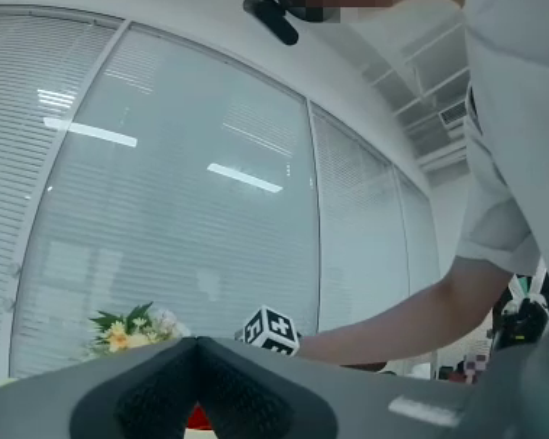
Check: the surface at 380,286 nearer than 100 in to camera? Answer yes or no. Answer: Yes.
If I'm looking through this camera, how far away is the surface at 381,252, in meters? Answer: 1.435 m.
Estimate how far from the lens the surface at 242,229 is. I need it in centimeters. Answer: 79.9 cm.
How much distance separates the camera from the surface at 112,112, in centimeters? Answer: 58.0 cm.
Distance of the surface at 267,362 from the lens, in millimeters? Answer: 83 mm.
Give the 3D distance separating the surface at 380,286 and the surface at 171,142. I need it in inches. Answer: 54.3 in.
